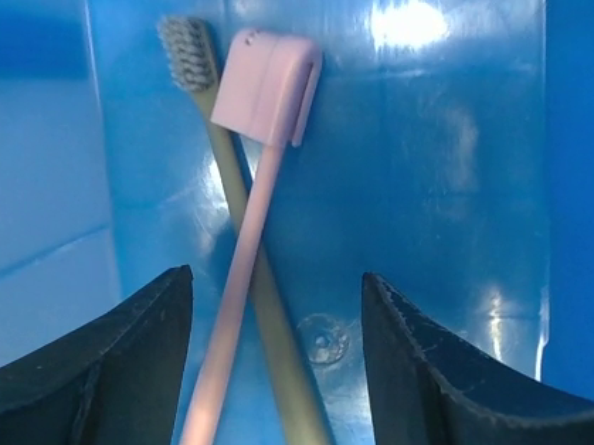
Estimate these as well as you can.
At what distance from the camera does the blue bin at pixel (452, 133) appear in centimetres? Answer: 14.5 cm.
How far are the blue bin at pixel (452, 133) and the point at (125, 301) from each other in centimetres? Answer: 9.2 cm.
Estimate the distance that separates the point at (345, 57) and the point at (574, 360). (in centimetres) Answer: 9.6 cm.
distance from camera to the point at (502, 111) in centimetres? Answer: 14.1 cm.
